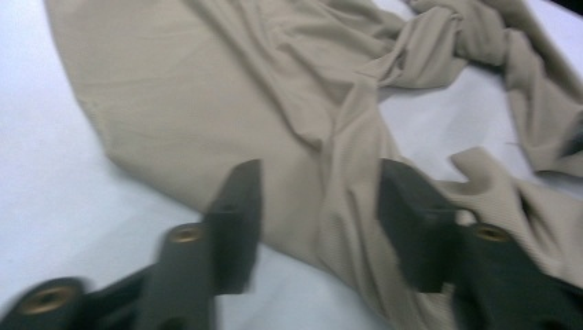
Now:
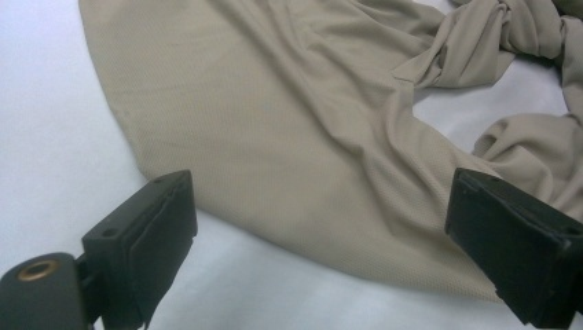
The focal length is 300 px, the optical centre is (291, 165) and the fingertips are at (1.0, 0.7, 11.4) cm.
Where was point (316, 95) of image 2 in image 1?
[284, 93]
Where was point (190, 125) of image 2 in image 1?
[160, 117]
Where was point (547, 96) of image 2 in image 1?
[494, 100]
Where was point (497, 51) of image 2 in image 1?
[451, 57]
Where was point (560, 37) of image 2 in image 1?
[505, 47]
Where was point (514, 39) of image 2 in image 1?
[466, 46]
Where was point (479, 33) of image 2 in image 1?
[435, 40]
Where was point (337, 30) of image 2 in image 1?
[306, 31]
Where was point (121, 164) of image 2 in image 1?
[90, 153]
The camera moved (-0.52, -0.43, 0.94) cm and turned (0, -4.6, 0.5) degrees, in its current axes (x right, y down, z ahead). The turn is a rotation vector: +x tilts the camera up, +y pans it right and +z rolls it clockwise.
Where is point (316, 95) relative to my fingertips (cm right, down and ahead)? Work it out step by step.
Same point in image 1: (284, 93)
Lens distortion: small
Corrected for the turn = (284, 93) rotated by (0, 4.6, -0.5) degrees = (307, 93)
Parallax in x = 307 − 316 = -9 px, too small to triangulate
Estimated depth ≈ 19.5 cm
Right of the camera = (x − centre x) × depth ÷ focal length = (316 − 291) × 19.5 ÷ 300 = 1.6 cm
Down from the camera = (y − centre y) × depth ÷ focal length = (95 − 165) × 19.5 ÷ 300 = -4.5 cm
Offset = (right, down, depth) − fingertips = (1.6, -4.5, 19.5) − (1.0, 0.7, 11.4) = (0.6, -5.2, 8.1) cm
If I closed now, would that point be between the fingertips? no
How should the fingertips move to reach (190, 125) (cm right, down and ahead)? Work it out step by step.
Same point in image 1: (160, 117)
Lens distortion: small
Corrected for the turn = (160, 117) rotated by (0, 4.6, -0.5) degrees = (187, 119)
Parallax in y = 119 − 125 = -6 px, too small to triangulate
Estimated depth ≈ 17.0 cm
Right of the camera = (x − centre x) × depth ÷ focal length = (190 − 291) × 17.0 ÷ 300 = -5.7 cm
Down from the camera = (y − centre y) × depth ÷ focal length = (125 − 165) × 17.0 ÷ 300 = -2.3 cm
Offset = (right, down, depth) − fingertips = (-5.7, -2.3, 17.0) − (1.0, 0.7, 11.4) = (-6.7, -3.0, 5.6) cm
If I closed now, would that point be between the fingertips? no
